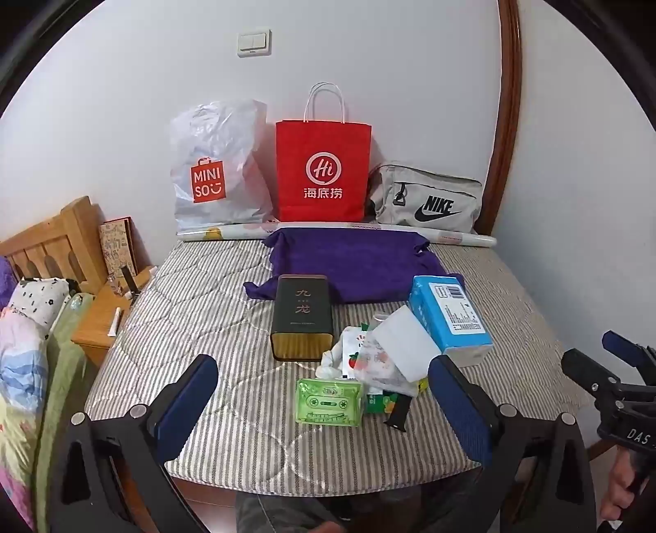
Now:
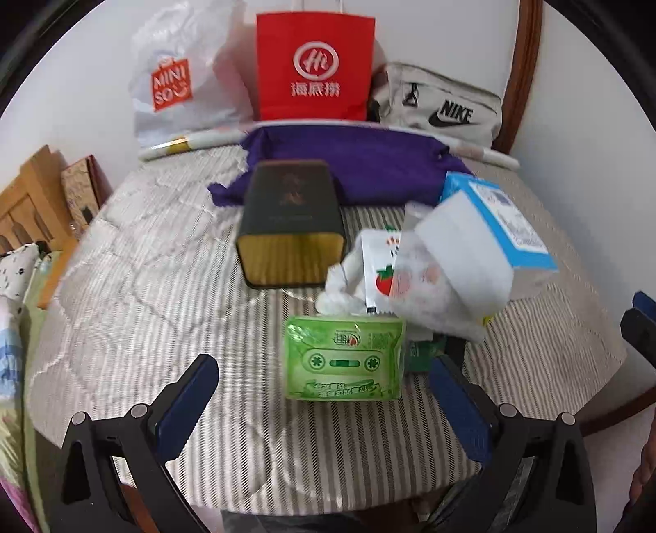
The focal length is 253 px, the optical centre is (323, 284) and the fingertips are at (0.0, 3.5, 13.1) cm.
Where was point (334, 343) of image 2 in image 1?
[323, 393]
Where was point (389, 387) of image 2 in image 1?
[353, 418]
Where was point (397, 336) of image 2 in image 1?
[357, 391]
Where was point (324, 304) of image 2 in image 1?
[319, 373]
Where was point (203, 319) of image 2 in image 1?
[246, 376]
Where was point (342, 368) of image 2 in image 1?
[327, 406]
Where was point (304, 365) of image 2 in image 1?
[307, 404]
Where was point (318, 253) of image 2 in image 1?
[318, 342]
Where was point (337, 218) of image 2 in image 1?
[329, 323]
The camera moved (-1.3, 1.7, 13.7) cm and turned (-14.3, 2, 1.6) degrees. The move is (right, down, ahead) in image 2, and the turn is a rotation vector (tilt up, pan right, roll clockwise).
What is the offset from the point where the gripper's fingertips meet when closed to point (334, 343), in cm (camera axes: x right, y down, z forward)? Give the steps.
Match in image 1: (323, 393)
Lens distortion: too large to triangulate
Estimated depth: about 14.1 cm
Right of the camera = (x - centre x) * depth / focal length = (334 - 323) * 14.1 / 253 = 0.6 cm
Down from the camera = (y - centre y) * depth / focal length = (343 - 284) * 14.1 / 253 = 3.3 cm
From the fingertips = (right, down, depth) - fingertips = (0.6, 3.3, 14.1) - (0.0, 3.5, 13.1) = (0.6, -0.2, 1.0) cm
Between the fingers? maybe
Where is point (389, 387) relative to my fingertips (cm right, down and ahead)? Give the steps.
Match in image 1: (353, 418)
Lens distortion: large, but it mostly cancels out here
With the camera's turn undone = (353, 418) rotated by (14.3, -2, -1.6) degrees = (344, 344)
Parallax in x = 344 - 389 = -45 px
Pixels from centre = 344 - 323 = 21 px
Depth = (focal length * move right - pixels from centre * move ahead) / parallax = (253 * (-1.3) - 21 * 13.7) / (-45) = (-328.9 - 287.7) / (-45) = -616.6 / (-45) = 13.7 cm
Right of the camera: about 3.9 cm
Down from the camera: about 6.1 cm
From the fingertips = (right, down, depth) - fingertips = (3.9, 6.1, 13.7) - (0.0, 3.5, 13.1) = (3.9, 2.6, 0.6) cm
Between the fingers? no
